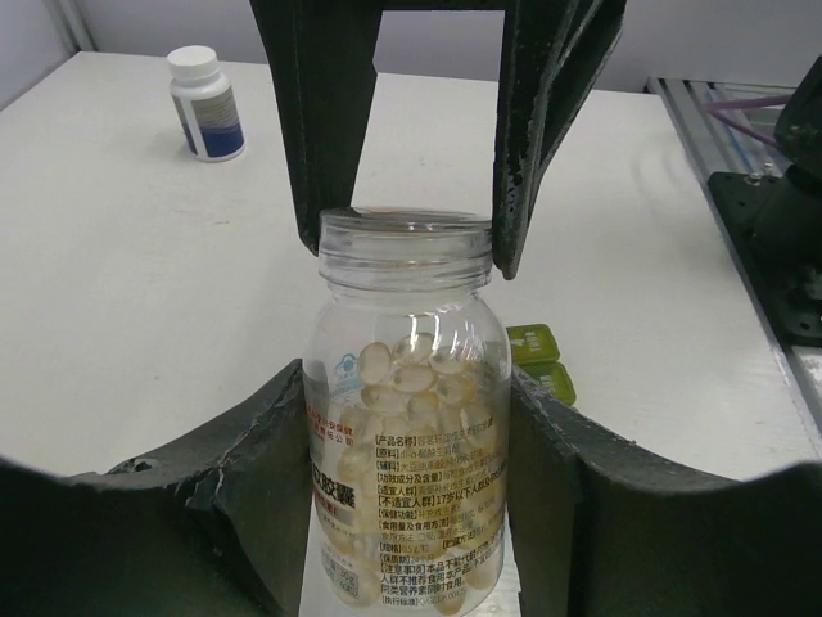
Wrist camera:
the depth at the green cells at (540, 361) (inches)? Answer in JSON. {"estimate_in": 11.8}
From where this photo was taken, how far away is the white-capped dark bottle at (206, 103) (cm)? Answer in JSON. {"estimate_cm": 42.2}
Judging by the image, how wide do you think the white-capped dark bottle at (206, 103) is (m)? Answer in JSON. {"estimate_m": 0.047}
